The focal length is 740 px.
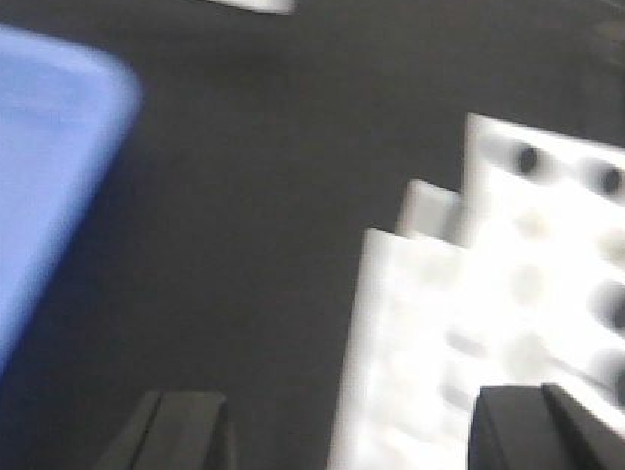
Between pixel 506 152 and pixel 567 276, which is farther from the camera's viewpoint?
pixel 506 152

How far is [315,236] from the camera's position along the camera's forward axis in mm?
377

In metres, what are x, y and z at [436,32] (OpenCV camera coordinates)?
(0.082, -0.135, 0.489)

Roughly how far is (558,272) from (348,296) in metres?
0.12

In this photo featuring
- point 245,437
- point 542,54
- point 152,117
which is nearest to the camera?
point 245,437

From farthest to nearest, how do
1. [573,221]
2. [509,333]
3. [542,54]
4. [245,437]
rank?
[542,54], [245,437], [573,221], [509,333]

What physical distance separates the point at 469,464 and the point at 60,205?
0.26 m

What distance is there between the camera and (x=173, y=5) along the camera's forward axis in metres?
0.47

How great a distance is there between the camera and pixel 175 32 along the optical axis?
45.8 cm

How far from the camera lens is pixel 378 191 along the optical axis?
15.74 inches

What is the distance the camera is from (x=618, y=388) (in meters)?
0.24

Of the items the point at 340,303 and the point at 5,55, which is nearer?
the point at 340,303

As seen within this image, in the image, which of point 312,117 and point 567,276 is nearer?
point 567,276

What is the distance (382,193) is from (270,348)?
0.370 feet

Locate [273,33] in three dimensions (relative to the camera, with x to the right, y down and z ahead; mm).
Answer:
(-24, -127, 468)

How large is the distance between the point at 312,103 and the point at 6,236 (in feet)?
0.60

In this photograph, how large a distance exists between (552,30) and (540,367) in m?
0.34

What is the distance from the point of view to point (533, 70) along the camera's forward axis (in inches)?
18.78

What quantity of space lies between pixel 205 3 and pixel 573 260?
310mm

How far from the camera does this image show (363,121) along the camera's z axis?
43.1 cm

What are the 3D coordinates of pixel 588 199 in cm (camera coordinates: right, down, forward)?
(10.8, -1.4, 28.5)

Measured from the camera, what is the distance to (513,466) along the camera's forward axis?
9.4 cm

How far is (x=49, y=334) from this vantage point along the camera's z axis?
33.0cm
